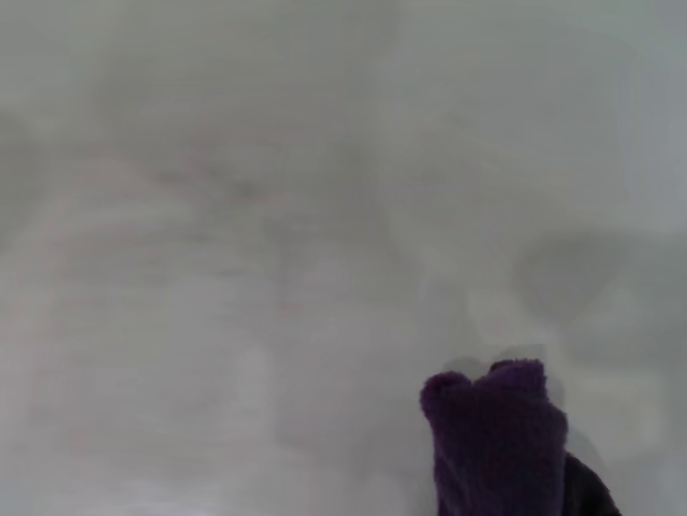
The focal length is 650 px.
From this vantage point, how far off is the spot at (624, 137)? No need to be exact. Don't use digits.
thirty centimetres

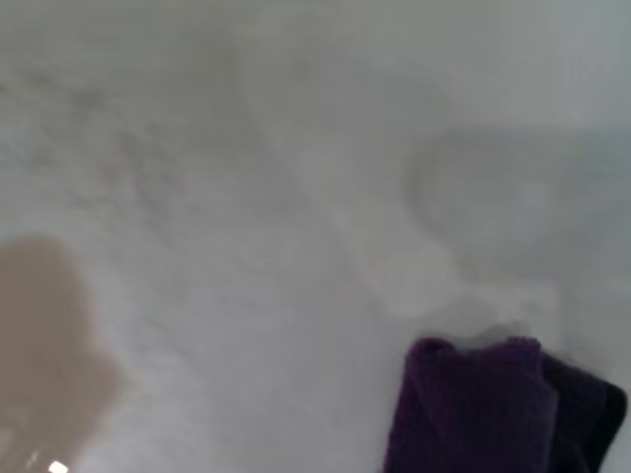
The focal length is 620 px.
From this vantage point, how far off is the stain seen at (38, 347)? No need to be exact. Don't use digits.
twenty-three centimetres

